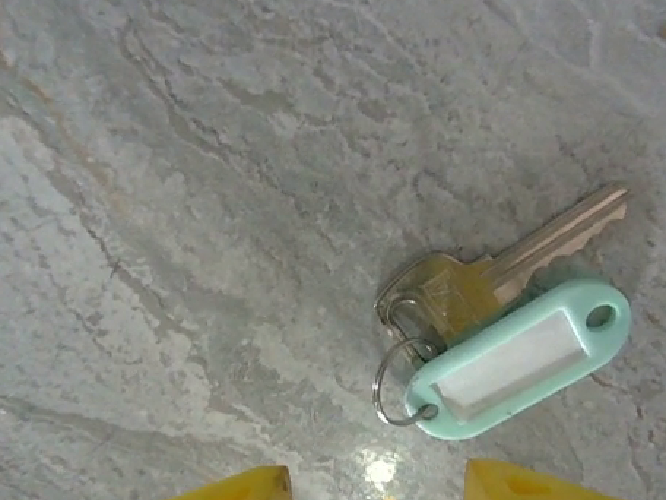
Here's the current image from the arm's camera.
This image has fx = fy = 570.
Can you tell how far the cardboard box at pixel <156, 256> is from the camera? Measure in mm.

There isn't a cardboard box in this view.

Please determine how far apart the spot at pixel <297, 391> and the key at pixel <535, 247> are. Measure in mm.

about 57mm

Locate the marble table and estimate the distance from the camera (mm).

<123, 142>, 109mm

